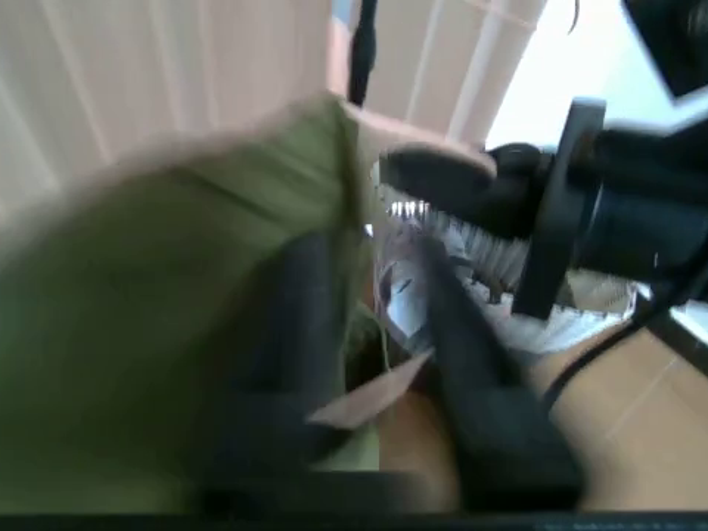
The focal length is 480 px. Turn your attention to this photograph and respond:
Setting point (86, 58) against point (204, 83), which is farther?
point (204, 83)

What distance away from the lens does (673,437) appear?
1.281 m

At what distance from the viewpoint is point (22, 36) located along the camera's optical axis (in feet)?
1.647

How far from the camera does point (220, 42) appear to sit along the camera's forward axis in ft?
2.221

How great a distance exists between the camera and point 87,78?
59.6 cm

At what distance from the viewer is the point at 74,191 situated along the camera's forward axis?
2.167 ft

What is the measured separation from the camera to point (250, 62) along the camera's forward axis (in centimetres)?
73.3

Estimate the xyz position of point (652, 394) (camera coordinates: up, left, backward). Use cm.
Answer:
(-35.7, -82.2, -135.1)

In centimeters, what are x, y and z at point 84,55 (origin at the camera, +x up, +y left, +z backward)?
(26.4, 33.8, -57.5)

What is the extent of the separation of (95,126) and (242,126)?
248 millimetres

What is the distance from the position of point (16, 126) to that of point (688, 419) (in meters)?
1.616

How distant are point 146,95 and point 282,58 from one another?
22.6cm

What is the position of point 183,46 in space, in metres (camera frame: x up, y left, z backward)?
(0.305, 0.238, -0.648)

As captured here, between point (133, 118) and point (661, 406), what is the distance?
1.459 metres

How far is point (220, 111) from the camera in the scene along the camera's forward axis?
2.514ft

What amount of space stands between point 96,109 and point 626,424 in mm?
1417

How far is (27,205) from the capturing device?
0.644 m

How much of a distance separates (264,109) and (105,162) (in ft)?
0.918

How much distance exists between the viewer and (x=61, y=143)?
0.600 meters

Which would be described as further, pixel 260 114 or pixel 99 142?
pixel 260 114
